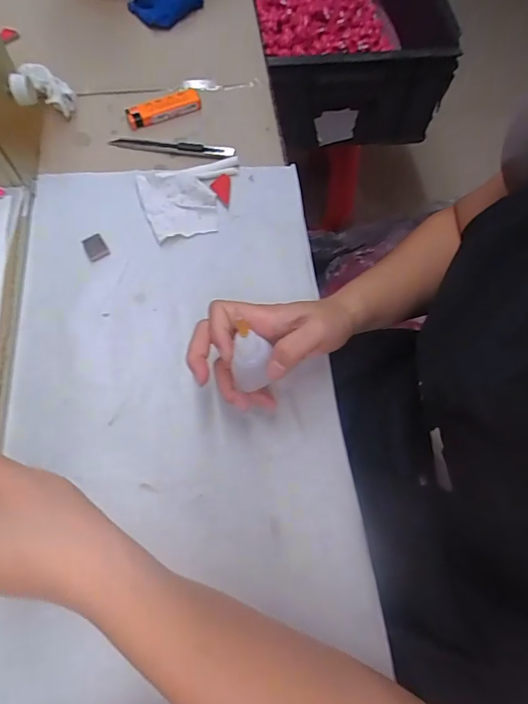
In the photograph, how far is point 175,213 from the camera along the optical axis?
42.9 cm

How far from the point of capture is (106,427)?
35.2 centimetres

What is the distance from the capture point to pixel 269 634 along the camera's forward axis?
21.8cm

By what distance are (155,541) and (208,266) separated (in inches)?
9.22

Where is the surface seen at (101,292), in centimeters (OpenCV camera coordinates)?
(-14.6, -5.4, 40.1)

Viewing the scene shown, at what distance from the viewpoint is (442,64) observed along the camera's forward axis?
0.66m

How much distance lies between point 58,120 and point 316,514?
1.527ft

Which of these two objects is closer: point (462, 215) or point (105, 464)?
point (105, 464)

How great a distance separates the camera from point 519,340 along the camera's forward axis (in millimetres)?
261

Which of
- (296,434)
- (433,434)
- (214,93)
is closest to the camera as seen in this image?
(433,434)

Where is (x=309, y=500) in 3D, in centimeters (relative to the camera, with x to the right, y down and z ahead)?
(3.4, 11.1, 33.4)

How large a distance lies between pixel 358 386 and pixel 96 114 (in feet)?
1.31

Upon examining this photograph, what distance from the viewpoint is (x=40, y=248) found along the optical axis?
1.345ft

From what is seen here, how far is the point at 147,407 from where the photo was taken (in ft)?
1.18

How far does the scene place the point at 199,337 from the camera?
0.32 meters

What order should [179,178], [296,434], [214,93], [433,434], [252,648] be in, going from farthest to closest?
[214,93] → [179,178] → [296,434] → [433,434] → [252,648]

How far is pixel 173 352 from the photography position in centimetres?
37.4

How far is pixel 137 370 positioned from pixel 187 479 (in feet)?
0.33

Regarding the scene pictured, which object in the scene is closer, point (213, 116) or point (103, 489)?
point (103, 489)

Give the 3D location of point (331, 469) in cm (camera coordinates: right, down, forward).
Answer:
(5.2, 9.0, 34.2)

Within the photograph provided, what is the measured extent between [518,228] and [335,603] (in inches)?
10.72

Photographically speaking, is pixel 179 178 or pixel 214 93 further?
pixel 214 93

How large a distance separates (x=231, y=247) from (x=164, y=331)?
4.15 inches
